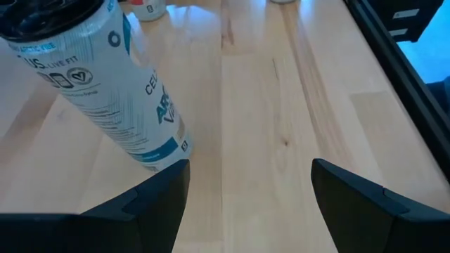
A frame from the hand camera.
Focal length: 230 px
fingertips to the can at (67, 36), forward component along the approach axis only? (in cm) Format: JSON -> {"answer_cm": 1.6}
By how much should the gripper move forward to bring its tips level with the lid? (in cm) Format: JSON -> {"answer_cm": 1.7}
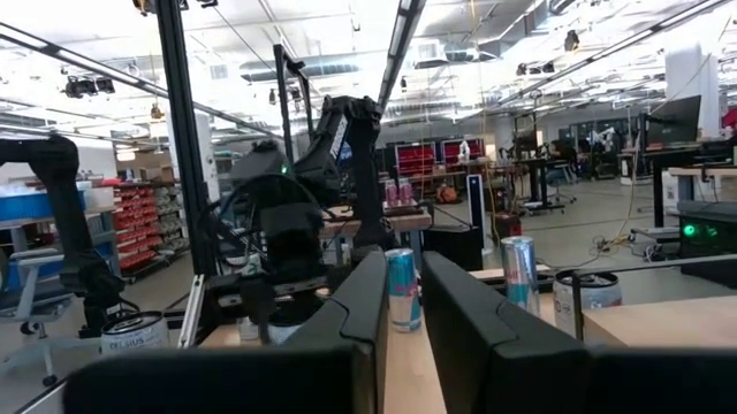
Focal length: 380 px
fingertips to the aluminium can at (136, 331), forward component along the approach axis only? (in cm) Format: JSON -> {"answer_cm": 18.9}
